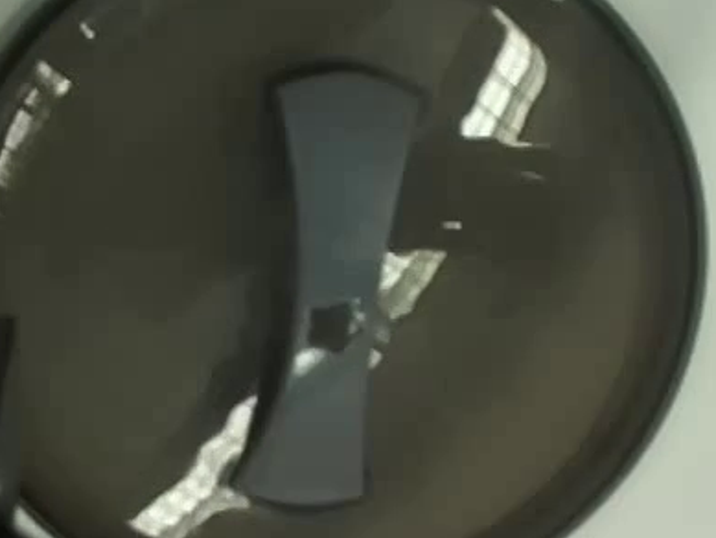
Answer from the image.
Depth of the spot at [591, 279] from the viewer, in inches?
8.2 inches

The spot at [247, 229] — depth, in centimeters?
19.6 centimeters

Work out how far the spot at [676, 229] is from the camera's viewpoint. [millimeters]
210 millimeters

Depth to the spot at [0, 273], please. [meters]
0.191 meters

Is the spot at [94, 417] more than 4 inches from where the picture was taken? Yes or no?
Yes

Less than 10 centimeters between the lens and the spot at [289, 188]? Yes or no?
No

